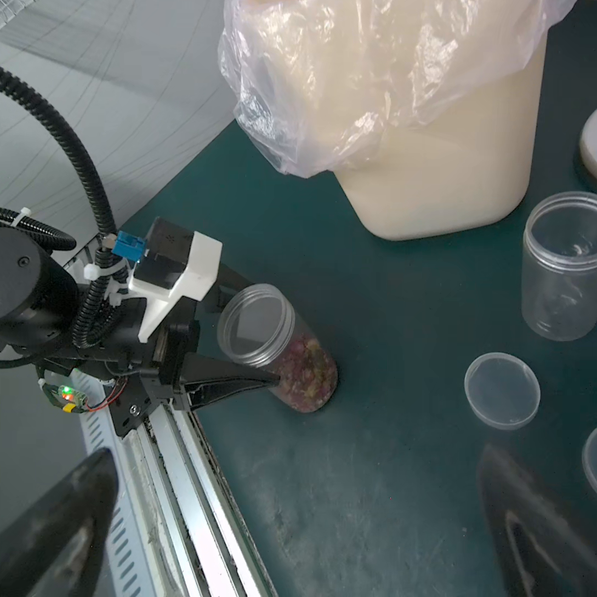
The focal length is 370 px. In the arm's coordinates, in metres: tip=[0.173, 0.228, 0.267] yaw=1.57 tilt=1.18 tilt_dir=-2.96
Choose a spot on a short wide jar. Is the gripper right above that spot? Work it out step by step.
Short wide jar: at (277, 348)
Where the gripper would land: (432, 542)
Gap right in the image: about -0.073 m
Gap up in the image: about 0.106 m
Image right, in the arm's axes = (cos(yaw), sin(yaw)) = (cos(1.57), sin(1.57)) = (0.001, 1.000)
Image up, in the arm's axes = (-sin(yaw), cos(yaw)) = (-1.000, 0.001)
Move = gap right * image right + gap up * image up = -0.073 * (0.001, 1.000) + 0.106 * (-1.000, 0.001) = (-0.106, -0.073) m
New position = tip + move = (0.173, 0.228) + (-0.106, -0.073) = (0.067, 0.155) m
Distance to move = sqrt((-0.106)^2 + (-0.073)^2) = 0.129 m
Lined up (within 0.02 m)? 0.129 >= 0.02, so no
